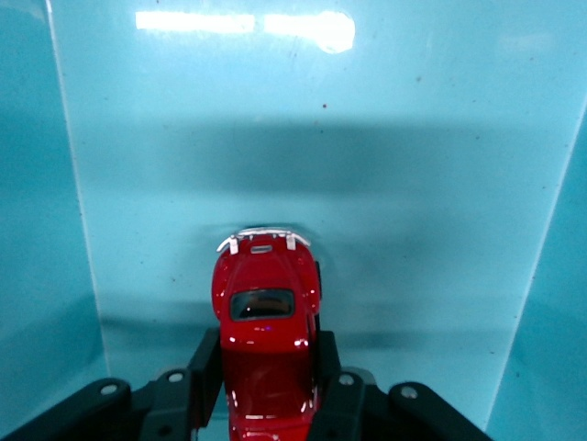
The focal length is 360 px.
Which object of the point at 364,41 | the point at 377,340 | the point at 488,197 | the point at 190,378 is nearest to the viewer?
the point at 190,378

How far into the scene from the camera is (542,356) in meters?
0.167

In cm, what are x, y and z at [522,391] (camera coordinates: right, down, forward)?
(11.5, 8.6, 17.9)

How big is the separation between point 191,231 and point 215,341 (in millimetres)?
51

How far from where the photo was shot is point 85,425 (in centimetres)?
9.5

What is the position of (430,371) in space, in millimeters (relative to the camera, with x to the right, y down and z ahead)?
(73, 81, 191)

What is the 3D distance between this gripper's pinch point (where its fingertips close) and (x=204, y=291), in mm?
44

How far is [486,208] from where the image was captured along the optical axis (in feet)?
0.525

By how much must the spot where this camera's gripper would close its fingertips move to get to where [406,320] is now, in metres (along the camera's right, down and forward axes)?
(0.067, -0.010, 0.016)

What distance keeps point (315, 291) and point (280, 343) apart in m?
0.025

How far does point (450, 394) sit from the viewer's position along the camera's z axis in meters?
0.197

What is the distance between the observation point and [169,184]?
0.155 metres

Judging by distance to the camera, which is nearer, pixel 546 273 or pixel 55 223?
pixel 55 223

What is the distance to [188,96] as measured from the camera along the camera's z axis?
14.3cm

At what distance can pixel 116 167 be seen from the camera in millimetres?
152

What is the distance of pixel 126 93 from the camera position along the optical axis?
142mm

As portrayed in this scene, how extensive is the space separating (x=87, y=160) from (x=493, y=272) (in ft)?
0.635

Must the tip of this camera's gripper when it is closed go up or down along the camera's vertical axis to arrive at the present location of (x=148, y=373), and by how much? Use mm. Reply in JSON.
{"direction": "down", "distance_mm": 22}

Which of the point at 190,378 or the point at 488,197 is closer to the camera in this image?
the point at 190,378

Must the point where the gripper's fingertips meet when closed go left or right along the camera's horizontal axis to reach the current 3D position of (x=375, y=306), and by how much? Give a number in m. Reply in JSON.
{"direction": "right", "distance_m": 0.051}

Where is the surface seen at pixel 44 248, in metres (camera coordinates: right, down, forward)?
(-0.099, 0.011, 0.139)

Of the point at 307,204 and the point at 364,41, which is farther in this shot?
the point at 307,204

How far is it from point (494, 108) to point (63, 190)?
0.600 feet

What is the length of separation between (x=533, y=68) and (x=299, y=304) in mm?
131

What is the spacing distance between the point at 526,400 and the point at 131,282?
204 mm

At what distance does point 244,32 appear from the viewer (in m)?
0.135

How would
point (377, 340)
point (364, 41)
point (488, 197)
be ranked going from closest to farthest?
point (364, 41)
point (488, 197)
point (377, 340)
